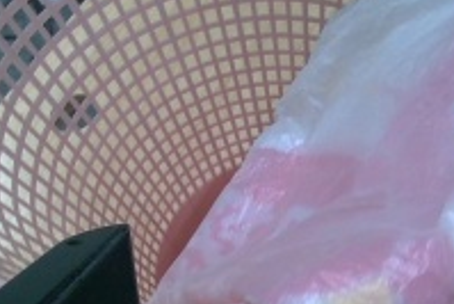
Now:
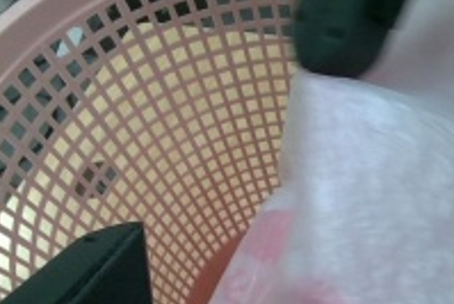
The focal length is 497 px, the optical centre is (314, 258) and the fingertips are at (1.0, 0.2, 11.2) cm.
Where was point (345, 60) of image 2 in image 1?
out of view
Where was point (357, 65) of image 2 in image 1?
out of view
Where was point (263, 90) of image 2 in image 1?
[264, 29]
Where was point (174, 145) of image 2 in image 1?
[157, 86]
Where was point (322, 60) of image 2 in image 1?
out of view
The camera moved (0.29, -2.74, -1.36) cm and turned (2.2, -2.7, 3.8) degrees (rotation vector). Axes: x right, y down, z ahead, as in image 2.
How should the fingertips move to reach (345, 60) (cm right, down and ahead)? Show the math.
In image 1: out of view, so can't triangulate
Estimated depth: about 13.5 cm
Right of the camera = (x - centre x) * depth / focal length = (345 - 314) * 13.5 / 497 = 0.8 cm
Down from the camera = (y - centre y) * depth / focal length = (60 - 258) * 13.5 / 497 = -5.4 cm
Offset = (right, down, depth) - fingertips = (0.8, -5.4, 13.5) - (1.0, 0.2, 11.2) = (-0.2, -5.6, 2.3) cm
Between the fingers? no
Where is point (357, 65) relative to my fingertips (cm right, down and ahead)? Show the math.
In image 1: out of view, so can't triangulate
Estimated depth: about 13.7 cm
Right of the camera = (x - centre x) * depth / focal length = (357 - 314) * 13.7 / 497 = 1.2 cm
Down from the camera = (y - centre y) * depth / focal length = (65 - 258) * 13.7 / 497 = -5.3 cm
Offset = (right, down, depth) - fingertips = (1.2, -5.3, 13.7) - (1.0, 0.2, 11.2) = (0.2, -5.5, 2.5) cm
Between the fingers? no
